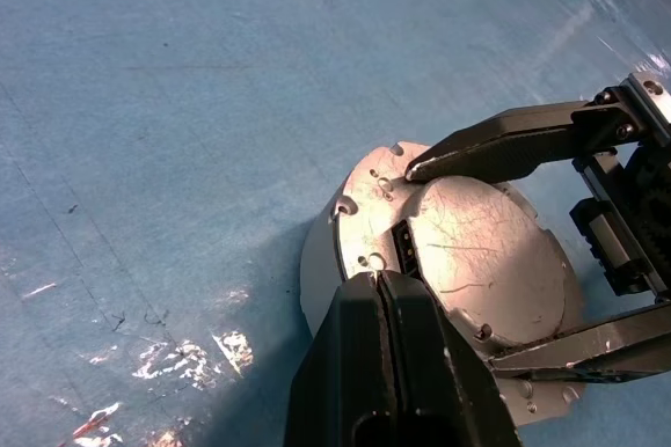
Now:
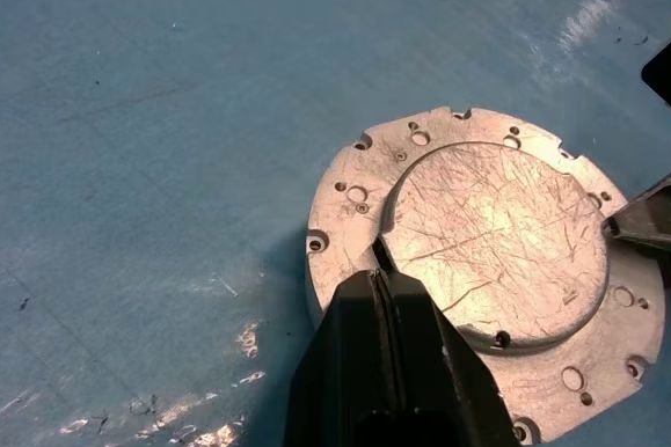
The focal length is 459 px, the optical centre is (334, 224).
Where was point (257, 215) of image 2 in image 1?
[280, 188]
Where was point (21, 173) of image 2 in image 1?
[89, 102]
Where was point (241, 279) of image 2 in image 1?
[257, 237]
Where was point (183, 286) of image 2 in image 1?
[207, 229]
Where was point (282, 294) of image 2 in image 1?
[288, 258]
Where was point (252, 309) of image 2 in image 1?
[260, 263]
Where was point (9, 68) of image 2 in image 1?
[95, 15]
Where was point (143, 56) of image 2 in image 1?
[207, 32]
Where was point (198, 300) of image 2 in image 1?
[218, 244]
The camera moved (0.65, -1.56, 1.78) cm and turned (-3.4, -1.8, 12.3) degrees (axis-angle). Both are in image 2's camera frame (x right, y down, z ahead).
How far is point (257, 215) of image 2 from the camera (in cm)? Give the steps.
In image 1: (280, 188)
Lens distortion: small
With the camera's turn undone = (280, 188) rotated by (3.4, 1.8, -12.3) degrees = (285, 172)
Shift in y = 172 − 215 = -43 px
Pixels from centre = 172 − 224 = -52 px
Depth = (focal length × move down − pixels from centre × move ahead) ÷ shift = (459 × (-1.56) − (-52) × 1.78) ÷ (-43) = (-716.04 − (-92.56)) ÷ (-43) = -623.48 ÷ (-43) = 14.5 cm
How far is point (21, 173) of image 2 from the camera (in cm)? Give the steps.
In image 1: (89, 102)
Lens distortion: small
With the camera's turn undone = (89, 102) rotated by (3.4, 1.8, -12.3) degrees = (81, 129)
Shift in x = 81 − 21 = 60 px
Pixels from centre = 81 − 334 = -253 px
Depth = (focal length × move right − pixels from centre × move ahead) ÷ shift = (459 × 0.65 − (-253) × 1.78) ÷ 60 = (298.35 − (-450.34)) ÷ 60 = 748.69 ÷ 60 = 12.5 cm
